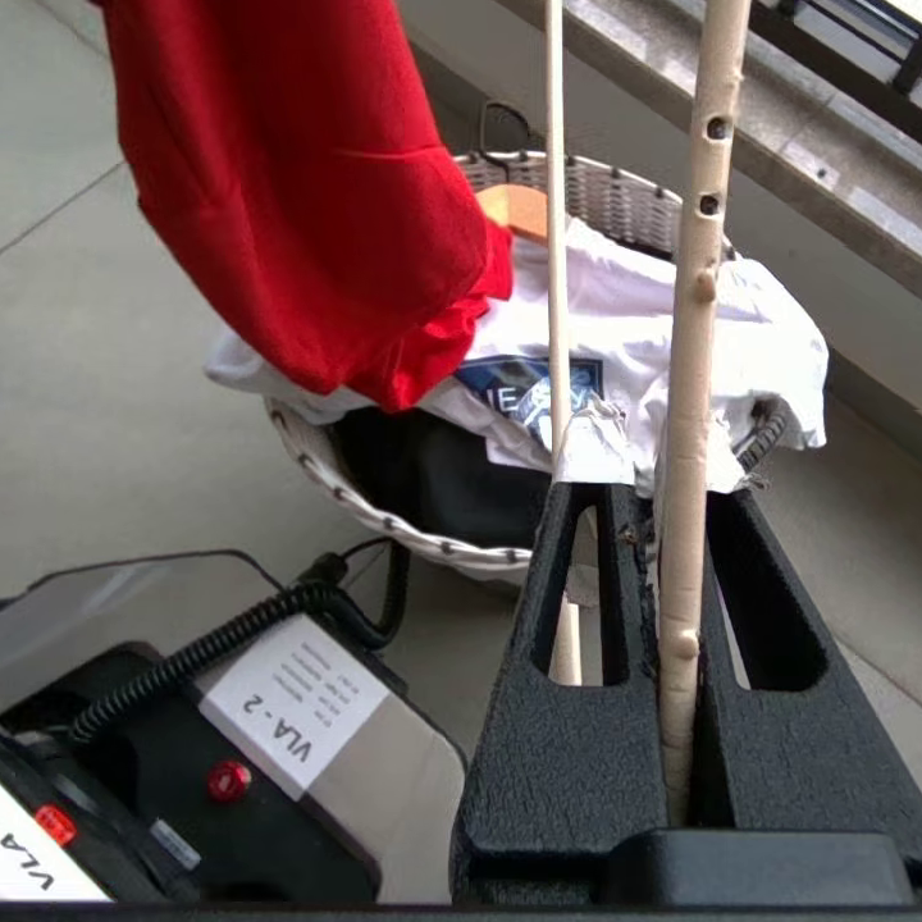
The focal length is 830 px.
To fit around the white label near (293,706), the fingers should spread 10.2 centimeters.
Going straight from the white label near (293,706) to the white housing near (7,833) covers 24.8 centimeters.
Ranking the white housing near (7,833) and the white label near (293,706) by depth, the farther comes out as the white label.
